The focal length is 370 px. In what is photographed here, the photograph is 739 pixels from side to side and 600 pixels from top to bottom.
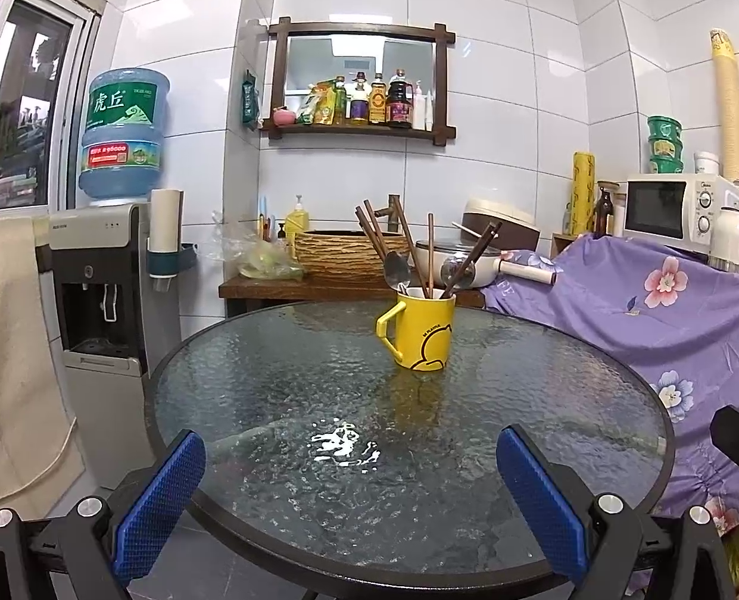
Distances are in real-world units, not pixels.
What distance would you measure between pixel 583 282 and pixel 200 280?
1254 mm

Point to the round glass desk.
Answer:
[292, 399]

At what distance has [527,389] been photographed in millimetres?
466

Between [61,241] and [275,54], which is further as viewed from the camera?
[275,54]

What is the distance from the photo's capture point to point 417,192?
1.458 m

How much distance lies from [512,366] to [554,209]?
1251 mm

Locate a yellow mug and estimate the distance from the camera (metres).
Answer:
(421, 336), 0.502 metres

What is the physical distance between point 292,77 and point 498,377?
4.717ft

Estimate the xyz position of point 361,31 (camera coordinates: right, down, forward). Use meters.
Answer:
(-0.019, -1.133, 1.231)

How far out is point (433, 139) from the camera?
4.524ft

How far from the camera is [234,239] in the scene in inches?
40.49

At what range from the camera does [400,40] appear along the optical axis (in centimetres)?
129.9

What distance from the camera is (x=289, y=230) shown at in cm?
137.8

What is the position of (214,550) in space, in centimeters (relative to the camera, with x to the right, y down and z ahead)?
(-46.0, 74.5, 82.9)

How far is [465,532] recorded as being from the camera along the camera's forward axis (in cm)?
22.4

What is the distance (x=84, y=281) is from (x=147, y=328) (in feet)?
0.770

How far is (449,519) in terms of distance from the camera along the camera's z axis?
0.781 feet

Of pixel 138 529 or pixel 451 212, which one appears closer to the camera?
pixel 138 529

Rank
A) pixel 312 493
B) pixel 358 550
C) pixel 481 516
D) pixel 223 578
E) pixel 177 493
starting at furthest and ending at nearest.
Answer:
1. pixel 223 578
2. pixel 312 493
3. pixel 481 516
4. pixel 358 550
5. pixel 177 493
